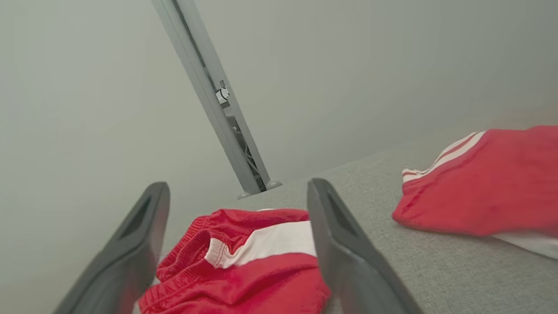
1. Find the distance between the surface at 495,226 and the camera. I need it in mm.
265 mm
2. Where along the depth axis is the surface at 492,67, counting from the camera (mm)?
670 mm
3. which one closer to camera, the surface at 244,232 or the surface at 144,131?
the surface at 244,232
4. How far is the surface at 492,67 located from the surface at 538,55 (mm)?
80 mm
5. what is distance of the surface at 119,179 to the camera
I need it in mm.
707 mm
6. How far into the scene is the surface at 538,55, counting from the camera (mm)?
661 mm
